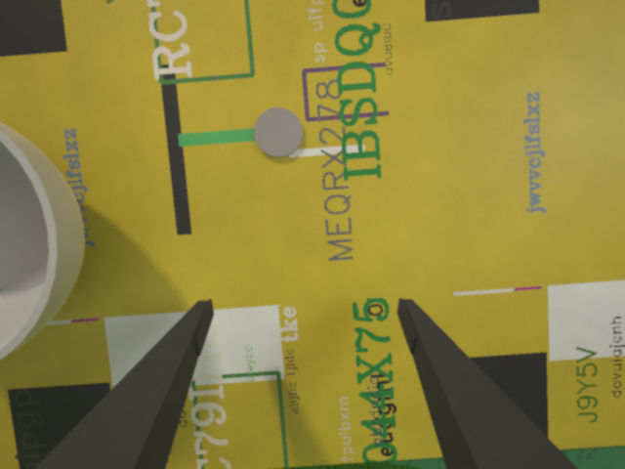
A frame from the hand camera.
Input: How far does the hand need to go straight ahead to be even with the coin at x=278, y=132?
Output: That'd be 51 mm.
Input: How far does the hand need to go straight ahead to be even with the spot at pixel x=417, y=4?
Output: That'd be 75 mm.
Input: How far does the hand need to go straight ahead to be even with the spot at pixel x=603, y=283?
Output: That'd be 21 mm.
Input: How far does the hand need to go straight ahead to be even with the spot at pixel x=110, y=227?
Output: That'd be 37 mm.
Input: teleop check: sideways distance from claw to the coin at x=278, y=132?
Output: 12 mm to the left, more or less.
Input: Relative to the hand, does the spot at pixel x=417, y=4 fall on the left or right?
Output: Right, as far as I can tell.
